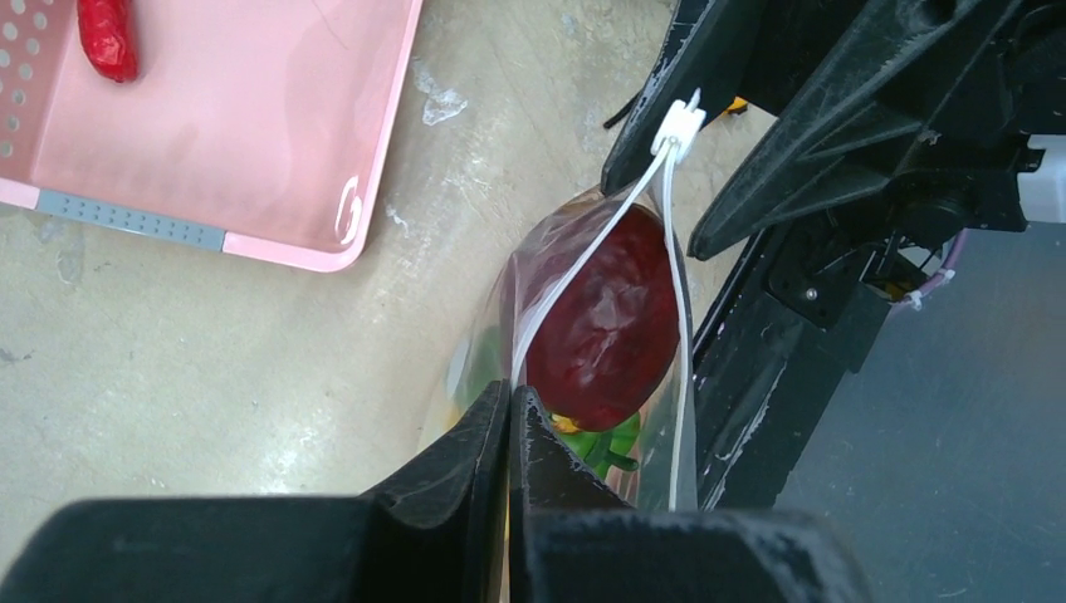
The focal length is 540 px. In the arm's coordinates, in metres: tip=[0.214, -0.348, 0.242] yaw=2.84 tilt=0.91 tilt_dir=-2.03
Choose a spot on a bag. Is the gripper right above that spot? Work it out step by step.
Bag: pixel (582, 325)
Where the gripper would land: (461, 356)
Error right in the image ≈ 0.019 m
Error up in the image ≈ 0.019 m
Image right, in the arm's axes = (cos(yaw), sin(yaw)) = (cos(2.84), sin(2.84)) = (-0.955, 0.297)
Image up, in the arm's axes = (-sin(yaw), cos(yaw)) = (-0.297, -0.955)
Move = error right · image right + error up · image up = 0.019 · (-0.955, 0.297) + 0.019 · (-0.297, -0.955) = (-0.024, -0.013) m
Goal = tip + move = (0.214, -0.348) + (-0.024, -0.013) = (0.190, -0.361) m
Length of the move = √((-0.024)² + (-0.013)²) = 0.027 m
Lined up (within 0.02 m)? 0.027 ≥ 0.02, so no
